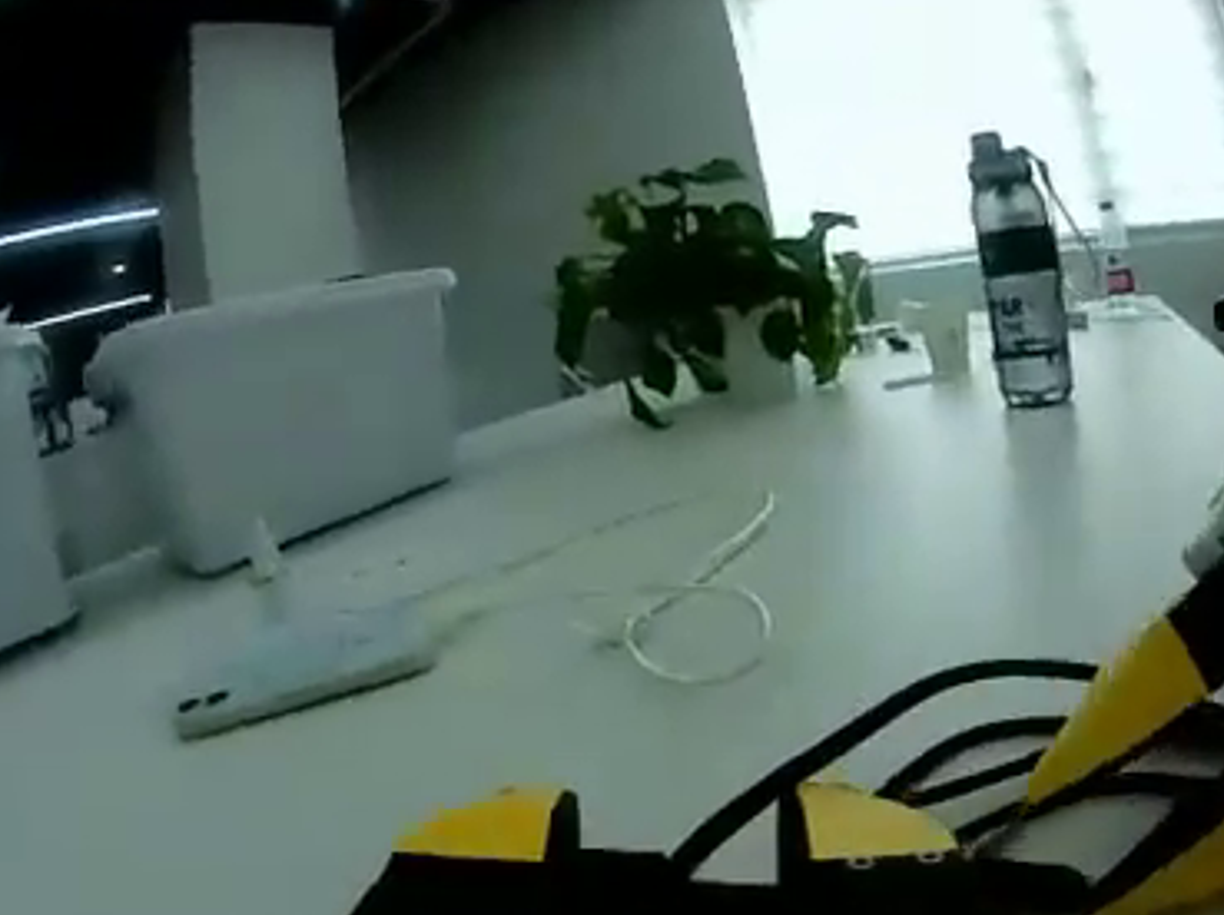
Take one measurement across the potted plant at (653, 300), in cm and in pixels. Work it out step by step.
True span ≈ 34.3 cm
Edge pixels: (558, 325), (825, 257)
Span in the image = √((825 − 558)² + (325 − 257)²) = 276 px
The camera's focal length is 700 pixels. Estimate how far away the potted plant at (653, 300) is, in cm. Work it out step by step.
Distance = focal length × true span ÷ span in the image = 700 × 34.3 ÷ 276 = 87.0 cm
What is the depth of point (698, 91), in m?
2.469
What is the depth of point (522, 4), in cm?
284.1
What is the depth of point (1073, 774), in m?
0.113
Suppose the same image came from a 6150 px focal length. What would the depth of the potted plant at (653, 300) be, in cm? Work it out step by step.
Distance = focal length × true span ÷ span in the image = 6150 × 34.3 ÷ 276 = 764.3 cm
